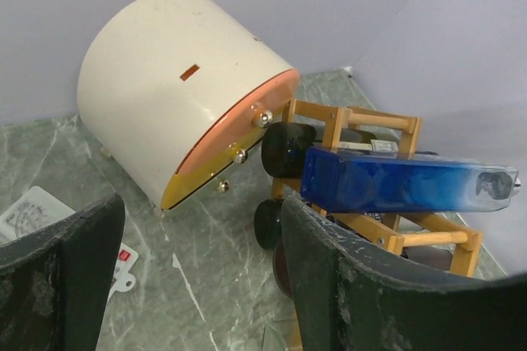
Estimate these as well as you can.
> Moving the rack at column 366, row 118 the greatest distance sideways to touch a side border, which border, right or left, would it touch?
left
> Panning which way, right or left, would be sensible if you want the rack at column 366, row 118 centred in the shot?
right
